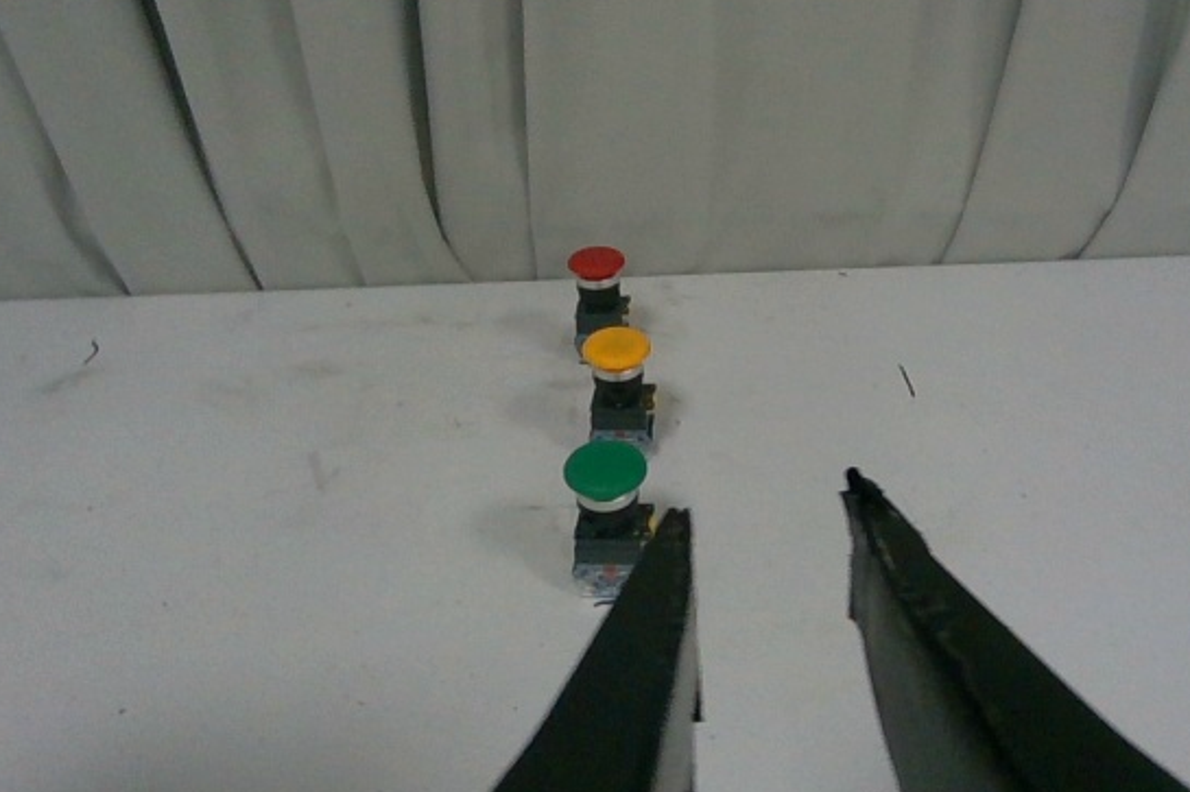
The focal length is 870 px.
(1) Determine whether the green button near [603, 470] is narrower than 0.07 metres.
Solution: Yes.
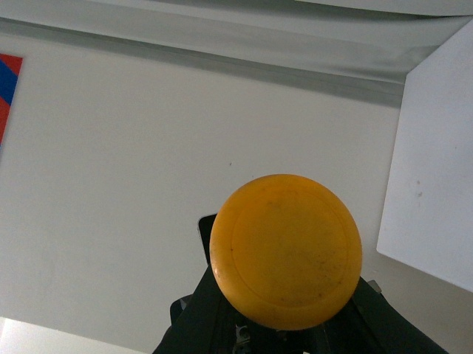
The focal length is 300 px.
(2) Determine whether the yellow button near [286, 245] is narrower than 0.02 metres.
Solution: No.
